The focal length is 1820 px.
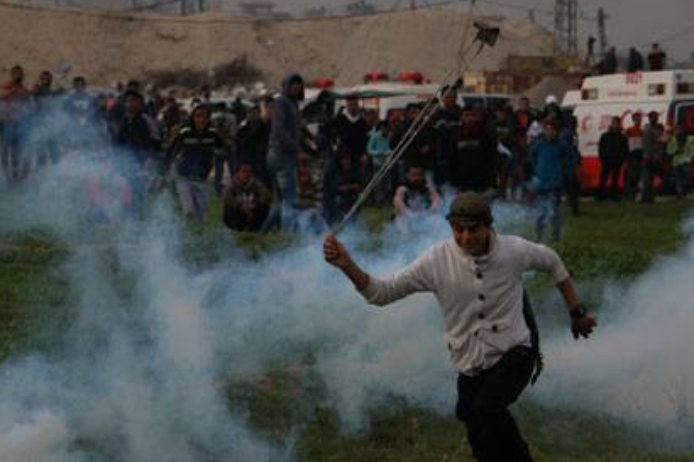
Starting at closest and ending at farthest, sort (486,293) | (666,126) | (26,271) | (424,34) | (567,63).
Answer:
(486,293)
(26,271)
(666,126)
(567,63)
(424,34)

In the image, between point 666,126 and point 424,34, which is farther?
point 424,34

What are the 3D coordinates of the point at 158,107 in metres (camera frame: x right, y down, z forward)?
(-3.45, -2.26, 33.58)

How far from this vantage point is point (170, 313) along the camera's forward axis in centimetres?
1419

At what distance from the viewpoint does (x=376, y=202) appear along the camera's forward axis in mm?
24377

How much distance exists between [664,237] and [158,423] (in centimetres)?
1218

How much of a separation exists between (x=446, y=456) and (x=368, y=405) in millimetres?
1573

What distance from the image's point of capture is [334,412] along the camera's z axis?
13593 millimetres

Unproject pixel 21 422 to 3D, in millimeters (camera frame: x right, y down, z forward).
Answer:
(-2195, 1290, 12339)

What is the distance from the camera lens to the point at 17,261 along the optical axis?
785 inches

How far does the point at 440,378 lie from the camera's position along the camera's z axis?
1394cm

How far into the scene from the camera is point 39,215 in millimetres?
21919

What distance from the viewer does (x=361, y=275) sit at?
9.94 m

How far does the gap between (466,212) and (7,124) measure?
648 inches

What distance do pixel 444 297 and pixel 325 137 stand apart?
1353 cm

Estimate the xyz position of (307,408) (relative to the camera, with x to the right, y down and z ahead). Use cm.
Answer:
(-30, 133, 1364)

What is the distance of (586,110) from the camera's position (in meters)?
36.3

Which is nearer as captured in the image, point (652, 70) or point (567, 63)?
point (652, 70)

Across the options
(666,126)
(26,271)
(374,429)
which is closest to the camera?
(374,429)

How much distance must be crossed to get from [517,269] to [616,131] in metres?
23.1

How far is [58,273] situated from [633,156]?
1633 centimetres

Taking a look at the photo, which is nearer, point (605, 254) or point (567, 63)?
point (605, 254)

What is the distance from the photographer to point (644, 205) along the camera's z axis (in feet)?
103
